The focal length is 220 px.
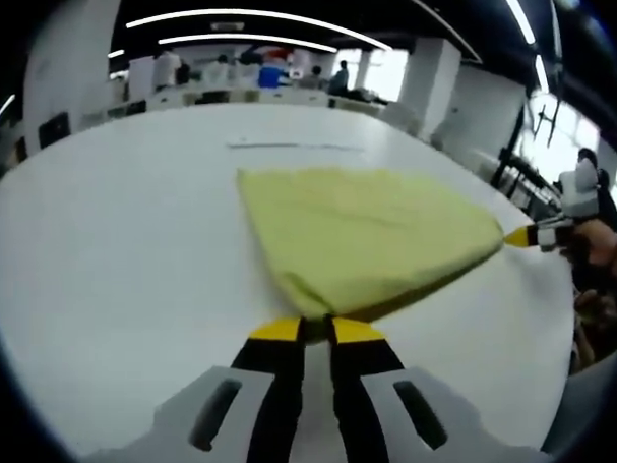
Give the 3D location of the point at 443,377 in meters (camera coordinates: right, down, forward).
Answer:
(0.087, 0.096, 0.096)

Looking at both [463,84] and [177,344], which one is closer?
[177,344]

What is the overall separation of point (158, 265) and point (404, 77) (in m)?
4.974

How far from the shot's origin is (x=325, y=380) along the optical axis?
99 millimetres

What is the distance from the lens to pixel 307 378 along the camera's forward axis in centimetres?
9.9

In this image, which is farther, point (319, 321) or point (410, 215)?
point (410, 215)

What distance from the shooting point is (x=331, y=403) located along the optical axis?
88 millimetres

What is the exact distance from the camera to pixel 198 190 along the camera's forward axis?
0.737ft

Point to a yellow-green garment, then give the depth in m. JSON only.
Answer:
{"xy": [373, 232], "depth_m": 0.193}

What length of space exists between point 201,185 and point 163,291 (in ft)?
0.487

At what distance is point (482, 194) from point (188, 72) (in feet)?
20.828

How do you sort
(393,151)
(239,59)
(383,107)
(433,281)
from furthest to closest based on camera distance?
1. (239,59)
2. (383,107)
3. (393,151)
4. (433,281)

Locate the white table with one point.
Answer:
(113, 252)

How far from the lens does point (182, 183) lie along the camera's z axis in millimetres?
232

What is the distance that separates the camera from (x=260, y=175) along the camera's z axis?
0.861 feet

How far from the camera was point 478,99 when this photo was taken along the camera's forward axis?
265.7 centimetres

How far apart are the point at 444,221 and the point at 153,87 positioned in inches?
100.32

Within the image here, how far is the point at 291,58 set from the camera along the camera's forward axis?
14.866 ft

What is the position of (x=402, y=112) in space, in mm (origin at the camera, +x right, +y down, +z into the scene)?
(1105, -1414, 2120)
